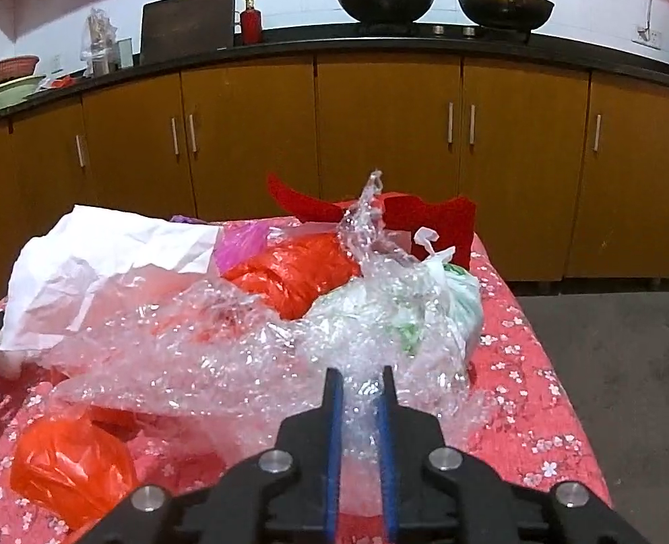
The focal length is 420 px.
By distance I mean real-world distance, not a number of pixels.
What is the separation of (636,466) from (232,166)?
4.068 ft

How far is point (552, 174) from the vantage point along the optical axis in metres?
1.02

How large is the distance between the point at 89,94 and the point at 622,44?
78.82 inches

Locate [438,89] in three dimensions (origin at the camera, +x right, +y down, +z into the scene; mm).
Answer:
(259, -468, 961)

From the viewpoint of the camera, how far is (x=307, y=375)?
126 millimetres

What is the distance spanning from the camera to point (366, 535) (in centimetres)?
15.8

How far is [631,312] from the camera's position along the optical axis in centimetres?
107.9

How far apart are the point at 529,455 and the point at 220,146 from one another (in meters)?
1.08

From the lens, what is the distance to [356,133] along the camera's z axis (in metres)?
1.04

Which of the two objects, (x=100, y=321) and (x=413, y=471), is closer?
(x=413, y=471)

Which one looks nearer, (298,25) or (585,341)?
(585,341)

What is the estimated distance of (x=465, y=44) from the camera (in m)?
0.90

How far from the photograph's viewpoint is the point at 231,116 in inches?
41.00

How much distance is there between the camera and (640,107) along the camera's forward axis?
0.89 metres

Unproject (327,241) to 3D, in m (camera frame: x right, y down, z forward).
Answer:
(-0.005, -0.023, 0.308)

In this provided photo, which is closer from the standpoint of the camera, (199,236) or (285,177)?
(199,236)

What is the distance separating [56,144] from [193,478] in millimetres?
1377
